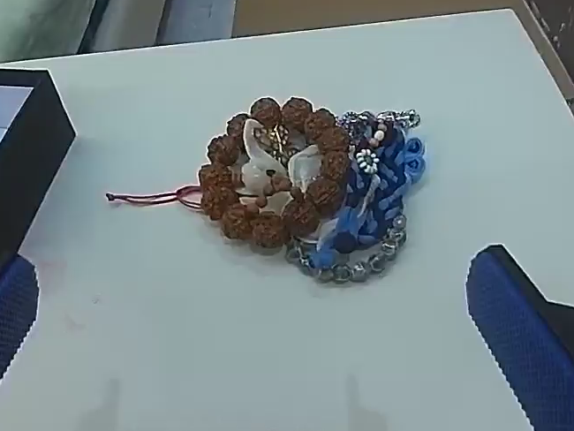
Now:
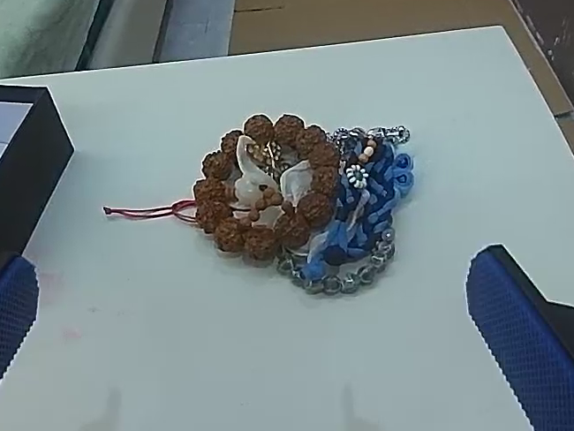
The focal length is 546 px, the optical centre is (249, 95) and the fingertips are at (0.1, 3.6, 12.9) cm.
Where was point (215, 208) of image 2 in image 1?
[221, 194]
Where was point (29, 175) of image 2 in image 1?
[30, 160]
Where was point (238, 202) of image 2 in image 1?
[245, 188]
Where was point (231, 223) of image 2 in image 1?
[238, 210]
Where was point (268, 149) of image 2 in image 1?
[276, 133]
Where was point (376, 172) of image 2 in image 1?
[387, 157]
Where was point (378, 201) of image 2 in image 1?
[389, 187]
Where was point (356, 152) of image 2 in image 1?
[366, 136]
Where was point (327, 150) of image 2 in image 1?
[336, 134]
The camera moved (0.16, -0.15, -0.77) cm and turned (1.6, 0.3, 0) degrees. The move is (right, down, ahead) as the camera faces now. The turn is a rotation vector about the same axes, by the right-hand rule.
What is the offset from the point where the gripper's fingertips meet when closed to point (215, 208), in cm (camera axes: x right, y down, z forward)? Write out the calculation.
Match in image 1: (221, 194)
Lens distortion: small
Without the rotation = (221, 194) rotated by (-1.6, -0.3, 0) degrees = (218, 210)
Shift in x = 218 − 215 = 3 px, too small to triangulate
Depth by eye ≈ 30.8 cm
Right of the camera ≈ -2.0 cm
Down from the camera ≈ 6.5 cm
From the fingertips = (right, down, depth) − fingertips = (-2.0, 6.5, 30.8) − (0.1, 3.6, 12.9) = (-2.1, 2.9, 17.9) cm
If I closed now, would that point be between the fingertips? no
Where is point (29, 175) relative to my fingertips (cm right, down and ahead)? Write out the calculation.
Match in image 1: (30, 160)
Lens distortion: too large to triangulate
Depth by eye ≈ 32.7 cm
Right of the camera ≈ -14.1 cm
Down from the camera ≈ 5.1 cm
From the fingertips = (right, down, depth) − fingertips = (-14.1, 5.1, 32.7) − (0.1, 3.6, 12.9) = (-14.2, 1.5, 19.8) cm
If I closed now, would that point be between the fingertips? no
